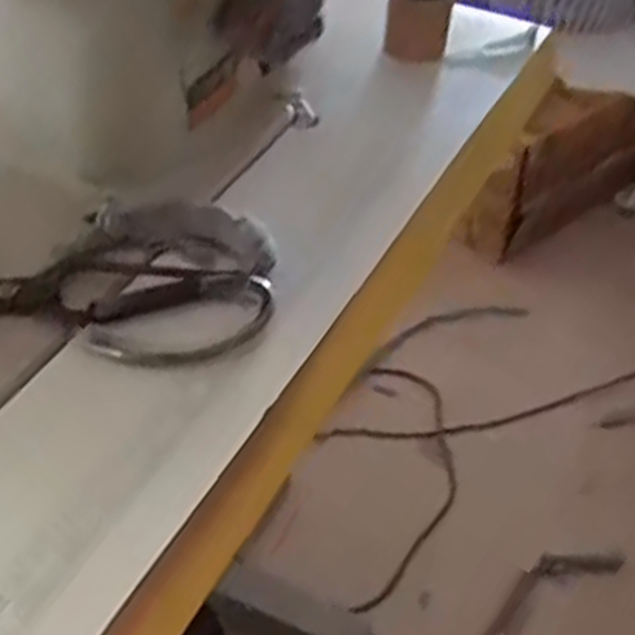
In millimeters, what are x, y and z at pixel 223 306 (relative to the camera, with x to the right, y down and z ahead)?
(-43, -5, 432)

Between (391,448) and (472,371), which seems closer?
(391,448)

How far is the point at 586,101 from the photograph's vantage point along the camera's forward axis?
164.1cm

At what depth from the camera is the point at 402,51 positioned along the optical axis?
0.638 metres

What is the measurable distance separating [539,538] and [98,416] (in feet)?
2.995

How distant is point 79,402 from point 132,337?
3.8cm

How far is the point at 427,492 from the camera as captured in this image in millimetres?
1262

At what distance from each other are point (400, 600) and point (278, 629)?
0.667 feet

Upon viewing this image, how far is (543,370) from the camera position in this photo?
154.2 centimetres

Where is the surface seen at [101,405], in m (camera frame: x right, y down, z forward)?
(-0.092, 0.037, 0.394)

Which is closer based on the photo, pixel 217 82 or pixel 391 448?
pixel 217 82

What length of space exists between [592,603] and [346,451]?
0.360 meters

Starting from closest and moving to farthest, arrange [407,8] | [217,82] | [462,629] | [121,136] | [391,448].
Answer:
[121,136] < [217,82] < [407,8] < [462,629] < [391,448]

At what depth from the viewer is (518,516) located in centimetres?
120.8

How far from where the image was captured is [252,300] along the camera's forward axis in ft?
1.463

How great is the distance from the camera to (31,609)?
0.328 meters

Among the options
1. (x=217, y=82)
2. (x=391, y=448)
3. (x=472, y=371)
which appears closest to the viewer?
(x=217, y=82)

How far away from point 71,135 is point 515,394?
3.985 feet

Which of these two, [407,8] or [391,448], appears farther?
[391,448]

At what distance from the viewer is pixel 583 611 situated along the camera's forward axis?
46.44 inches

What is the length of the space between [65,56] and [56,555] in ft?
0.793

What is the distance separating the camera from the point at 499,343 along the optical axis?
4.974ft

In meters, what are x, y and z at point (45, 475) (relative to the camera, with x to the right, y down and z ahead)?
(-0.109, 0.063, 0.373)
